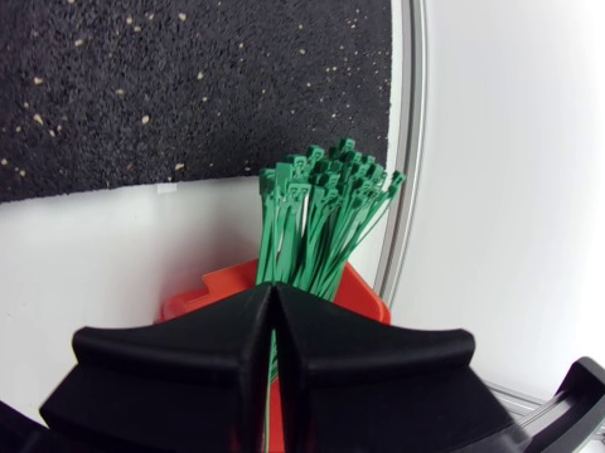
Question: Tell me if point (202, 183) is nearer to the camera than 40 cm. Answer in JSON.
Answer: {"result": true}

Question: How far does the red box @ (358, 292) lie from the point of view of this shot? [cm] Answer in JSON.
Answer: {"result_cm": 22.7}

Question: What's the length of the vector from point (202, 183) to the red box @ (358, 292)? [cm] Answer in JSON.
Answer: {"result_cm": 14.9}

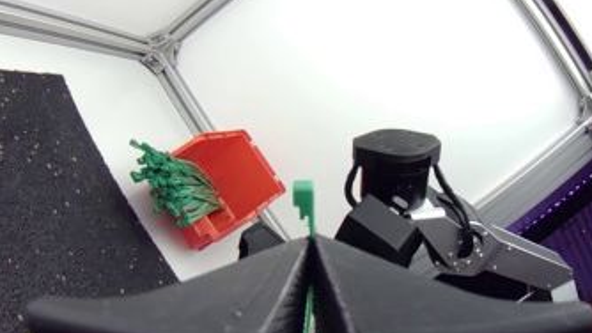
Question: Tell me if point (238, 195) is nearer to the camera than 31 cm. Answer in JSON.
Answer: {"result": false}

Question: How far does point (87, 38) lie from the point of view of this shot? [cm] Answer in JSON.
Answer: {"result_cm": 62.1}

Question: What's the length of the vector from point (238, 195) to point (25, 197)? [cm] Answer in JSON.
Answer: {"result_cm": 43.7}

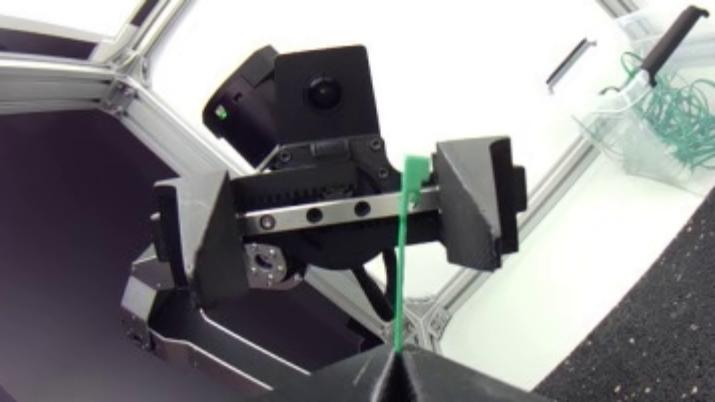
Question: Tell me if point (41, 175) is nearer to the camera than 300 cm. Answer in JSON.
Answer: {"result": true}

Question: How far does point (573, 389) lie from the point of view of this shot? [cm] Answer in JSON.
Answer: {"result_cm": 39.0}

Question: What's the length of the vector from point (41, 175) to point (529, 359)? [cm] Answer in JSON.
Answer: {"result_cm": 206.1}

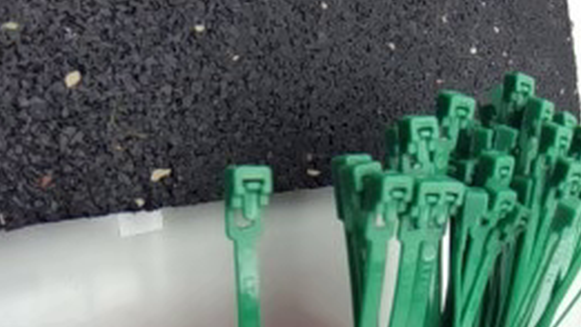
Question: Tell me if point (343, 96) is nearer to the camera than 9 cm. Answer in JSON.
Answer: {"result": false}

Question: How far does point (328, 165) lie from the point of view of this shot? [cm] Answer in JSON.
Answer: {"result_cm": 18.3}

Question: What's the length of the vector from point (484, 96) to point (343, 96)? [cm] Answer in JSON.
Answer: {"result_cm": 9.8}

